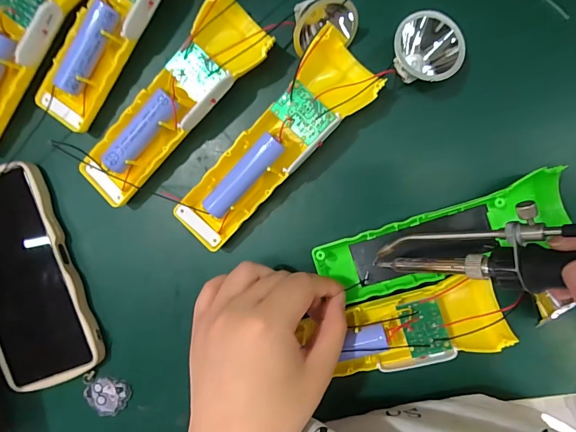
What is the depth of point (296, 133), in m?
0.246
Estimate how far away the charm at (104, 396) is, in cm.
30.1
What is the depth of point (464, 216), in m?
0.243
